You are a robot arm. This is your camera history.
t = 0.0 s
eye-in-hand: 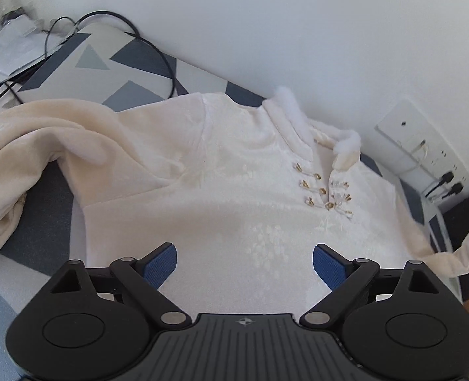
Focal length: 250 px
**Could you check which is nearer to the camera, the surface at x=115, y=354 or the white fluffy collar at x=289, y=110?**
the surface at x=115, y=354

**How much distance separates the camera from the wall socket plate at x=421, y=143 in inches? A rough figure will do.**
16 inches

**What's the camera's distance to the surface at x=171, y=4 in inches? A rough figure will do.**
11 inches

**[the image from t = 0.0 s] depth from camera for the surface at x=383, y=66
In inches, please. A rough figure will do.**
13 inches

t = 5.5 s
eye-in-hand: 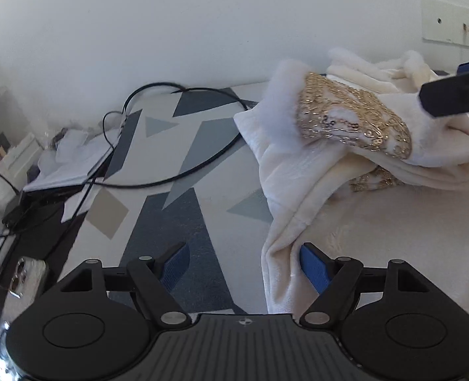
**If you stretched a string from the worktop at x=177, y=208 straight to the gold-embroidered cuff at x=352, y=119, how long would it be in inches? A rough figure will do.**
7 inches

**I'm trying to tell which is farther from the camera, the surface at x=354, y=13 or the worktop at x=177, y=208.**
the surface at x=354, y=13

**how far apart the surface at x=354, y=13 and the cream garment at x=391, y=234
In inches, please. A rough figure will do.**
15 inches

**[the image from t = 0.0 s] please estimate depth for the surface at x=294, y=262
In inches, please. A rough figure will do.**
9 inches

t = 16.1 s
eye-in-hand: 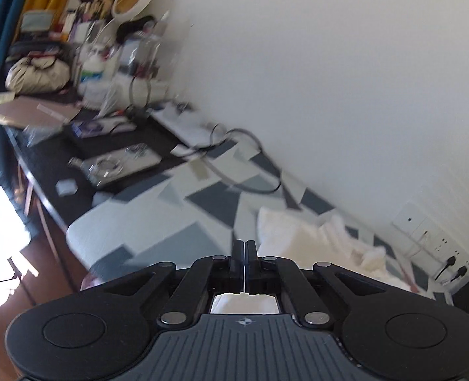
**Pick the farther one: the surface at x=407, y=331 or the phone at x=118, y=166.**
the phone at x=118, y=166

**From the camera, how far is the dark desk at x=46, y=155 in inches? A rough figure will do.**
16 inches

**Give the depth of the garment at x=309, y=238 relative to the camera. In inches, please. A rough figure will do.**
19 inches

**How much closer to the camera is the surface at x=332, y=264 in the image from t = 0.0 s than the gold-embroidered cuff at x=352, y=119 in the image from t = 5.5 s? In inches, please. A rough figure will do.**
1 inch

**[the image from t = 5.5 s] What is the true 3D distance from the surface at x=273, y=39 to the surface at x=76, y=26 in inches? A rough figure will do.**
15 inches

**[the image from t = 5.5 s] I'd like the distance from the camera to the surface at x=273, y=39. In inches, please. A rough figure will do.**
14 inches

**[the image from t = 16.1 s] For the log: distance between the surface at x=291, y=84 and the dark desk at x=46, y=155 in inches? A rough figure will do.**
26 inches

